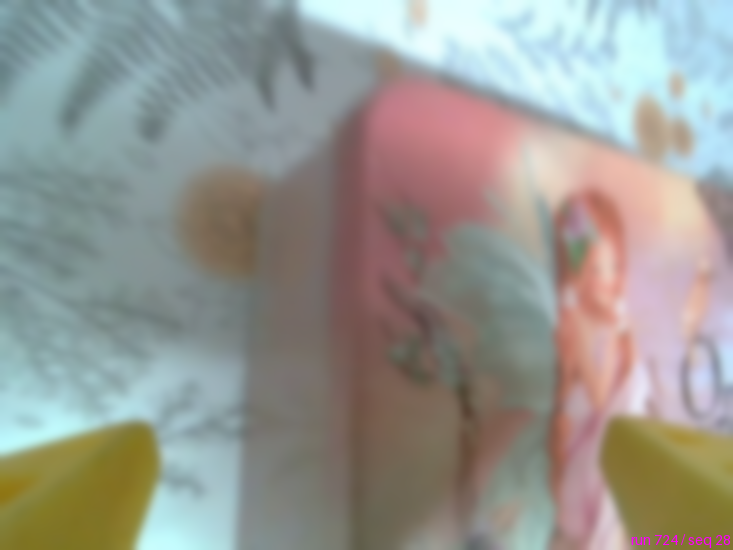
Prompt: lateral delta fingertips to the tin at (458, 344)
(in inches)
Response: 0.7 inches right

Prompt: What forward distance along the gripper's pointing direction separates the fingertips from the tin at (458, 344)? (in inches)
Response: 0.4 inches

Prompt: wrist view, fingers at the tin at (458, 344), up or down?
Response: up

